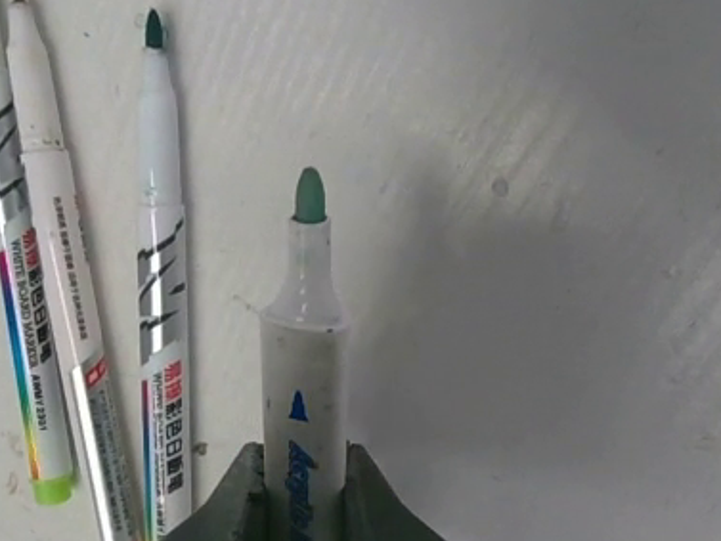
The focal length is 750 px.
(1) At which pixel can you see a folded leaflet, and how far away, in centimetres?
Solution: I don't see the folded leaflet anywhere in the frame.
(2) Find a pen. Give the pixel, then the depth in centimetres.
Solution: (308,291), 11cm
